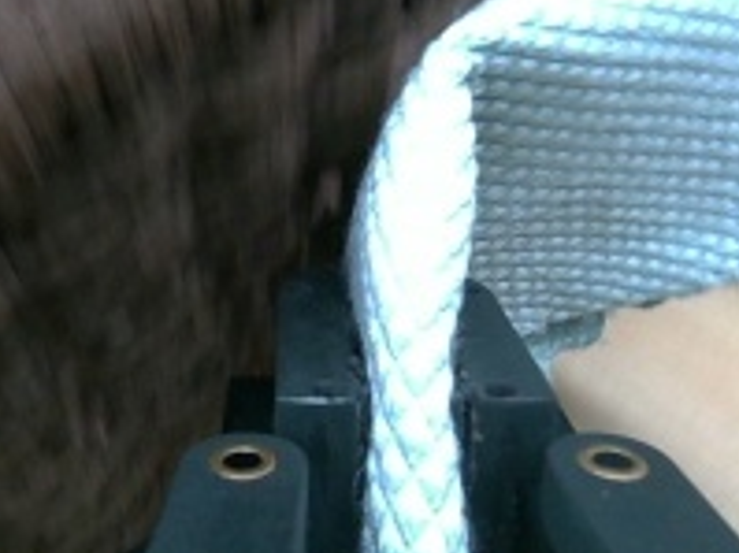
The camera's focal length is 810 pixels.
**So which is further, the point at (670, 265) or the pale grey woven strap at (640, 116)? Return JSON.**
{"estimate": "point at (670, 265)"}

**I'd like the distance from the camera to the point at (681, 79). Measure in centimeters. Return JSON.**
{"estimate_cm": 10.5}

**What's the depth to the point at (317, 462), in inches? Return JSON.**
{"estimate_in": 3.0}

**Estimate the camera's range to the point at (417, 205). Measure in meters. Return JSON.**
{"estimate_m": 0.087}

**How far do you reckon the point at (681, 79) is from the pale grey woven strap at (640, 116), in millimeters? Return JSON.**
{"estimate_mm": 7}

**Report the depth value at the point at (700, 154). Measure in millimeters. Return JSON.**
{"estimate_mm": 118}

